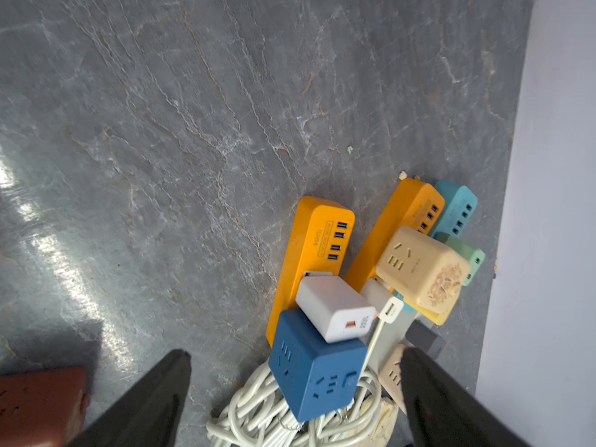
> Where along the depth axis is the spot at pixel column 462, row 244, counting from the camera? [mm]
Around 278 millimeters
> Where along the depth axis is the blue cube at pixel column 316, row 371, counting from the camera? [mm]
Around 192 millimeters
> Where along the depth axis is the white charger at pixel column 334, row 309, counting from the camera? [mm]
Around 197 millimeters
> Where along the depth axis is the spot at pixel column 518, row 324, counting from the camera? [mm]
Around 485 millimeters
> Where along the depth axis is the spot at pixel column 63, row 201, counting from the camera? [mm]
Around 168 millimeters
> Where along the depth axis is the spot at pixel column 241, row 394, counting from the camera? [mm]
Around 257 millimeters
